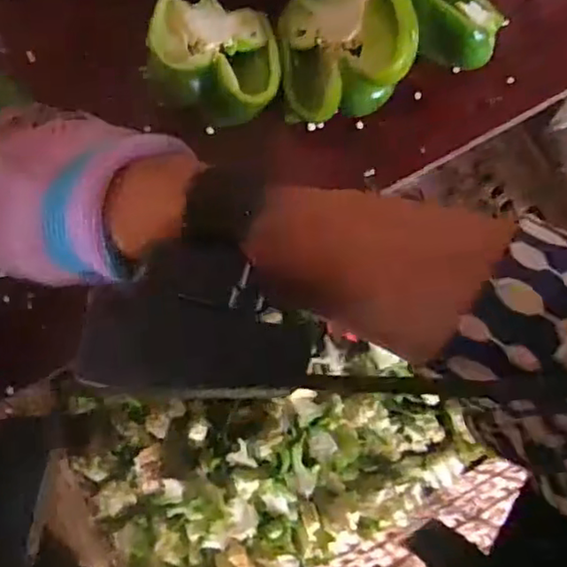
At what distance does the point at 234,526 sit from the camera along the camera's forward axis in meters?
0.64

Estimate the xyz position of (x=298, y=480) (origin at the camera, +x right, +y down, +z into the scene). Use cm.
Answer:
(1.2, 19.2, 65.0)

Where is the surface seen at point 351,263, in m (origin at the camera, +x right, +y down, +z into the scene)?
(0.022, -0.008, 0.215)

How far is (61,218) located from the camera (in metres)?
0.21

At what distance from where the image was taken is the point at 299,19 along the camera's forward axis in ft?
1.20

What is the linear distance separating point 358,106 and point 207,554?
0.49 metres

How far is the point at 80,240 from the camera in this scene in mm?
212

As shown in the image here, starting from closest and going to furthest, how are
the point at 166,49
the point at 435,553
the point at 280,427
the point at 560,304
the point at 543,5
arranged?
the point at 560,304
the point at 166,49
the point at 543,5
the point at 435,553
the point at 280,427

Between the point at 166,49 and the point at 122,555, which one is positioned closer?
the point at 166,49

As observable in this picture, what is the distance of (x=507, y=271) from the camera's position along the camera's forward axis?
0.20 m

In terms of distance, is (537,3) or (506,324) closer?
(506,324)

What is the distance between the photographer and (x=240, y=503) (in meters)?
0.64

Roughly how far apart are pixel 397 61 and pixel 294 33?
6.9 centimetres

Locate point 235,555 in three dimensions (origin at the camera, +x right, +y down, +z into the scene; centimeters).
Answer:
(-5.0, 26.4, 64.7)

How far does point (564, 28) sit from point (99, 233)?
0.34 meters

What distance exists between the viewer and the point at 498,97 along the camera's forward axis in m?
0.39

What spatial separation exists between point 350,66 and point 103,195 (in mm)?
201

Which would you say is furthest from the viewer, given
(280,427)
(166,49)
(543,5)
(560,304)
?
(280,427)

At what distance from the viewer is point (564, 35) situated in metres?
0.40

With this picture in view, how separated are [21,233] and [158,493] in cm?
50.0

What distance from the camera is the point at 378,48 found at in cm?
34.4

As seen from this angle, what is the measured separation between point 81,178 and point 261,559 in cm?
54.3

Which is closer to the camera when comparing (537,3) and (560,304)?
(560,304)
